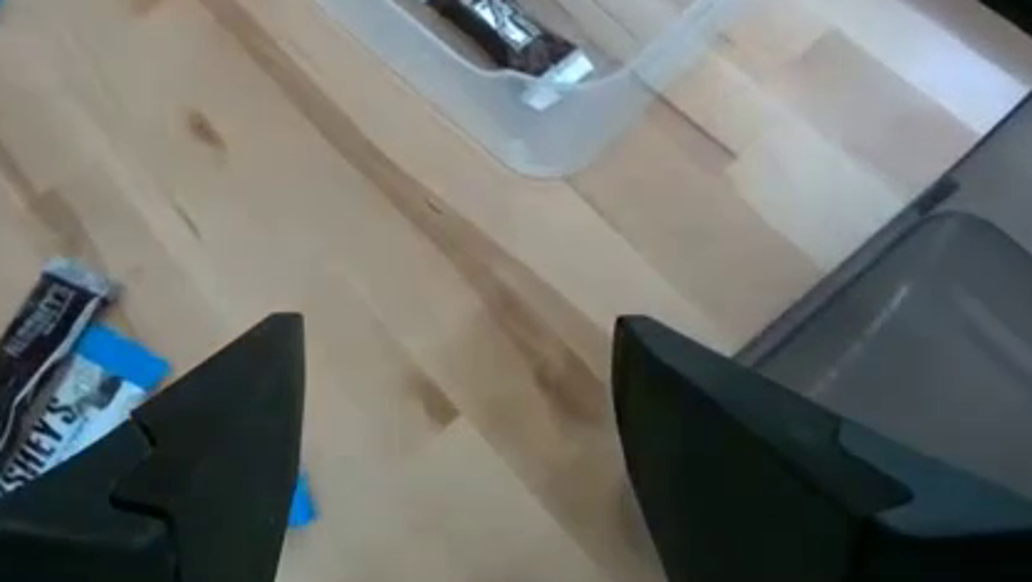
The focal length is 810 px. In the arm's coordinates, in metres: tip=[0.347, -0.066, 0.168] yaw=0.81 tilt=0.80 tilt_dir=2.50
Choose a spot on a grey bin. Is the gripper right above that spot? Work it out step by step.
Grey bin: at (1025, 305)
Spot straight below the gripper: (500, 497)
Offset right in the picture ≈ 0.184 m
Offset up in the picture ≈ 0.061 m
Picture right, in the arm's axes = (cos(yaw), sin(yaw)) = (cos(0.81), sin(0.81)) = (0.689, 0.724)
Picture up, in the arm's axes = (-sin(yaw), cos(yaw)) = (-0.724, 0.689)
Move = offset right * picture right + offset up * picture up = 0.184 * (0.689, 0.724) + 0.061 * (-0.724, 0.689) = (0.083, 0.175) m
Goal = tip + move = (0.347, -0.066) + (0.083, 0.175) = (0.430, 0.109) m
Length of the move = sqrt(0.083^2 + 0.175^2) = 0.194 m
Lined up (within 0.02 m)? 0.194 >= 0.02, so no
